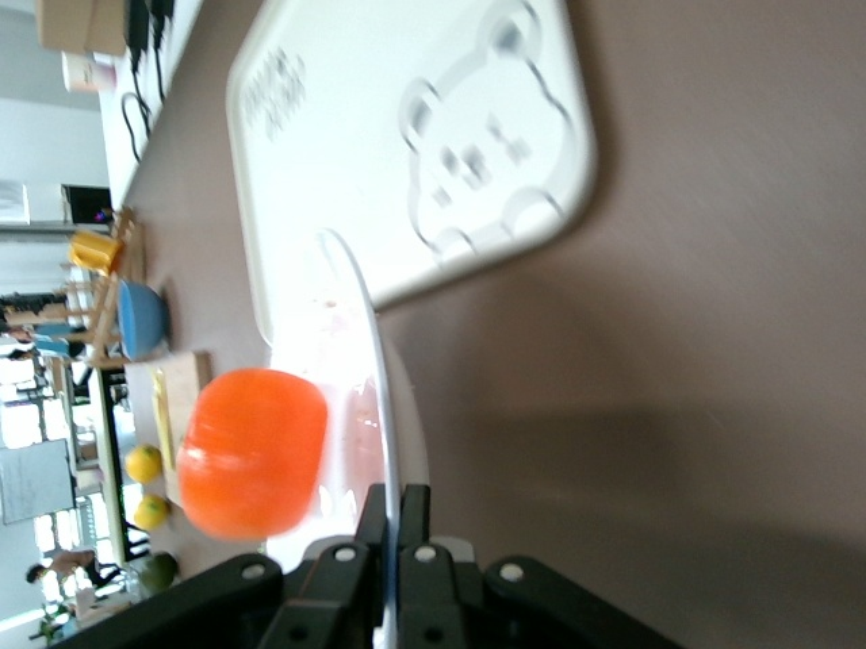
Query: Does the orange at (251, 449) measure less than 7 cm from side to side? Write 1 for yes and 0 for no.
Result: 1
